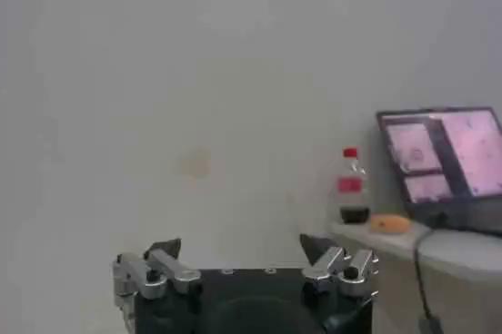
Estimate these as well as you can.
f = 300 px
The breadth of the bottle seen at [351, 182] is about 6 centimetres.
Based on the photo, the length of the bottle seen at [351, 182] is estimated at 17 centimetres.
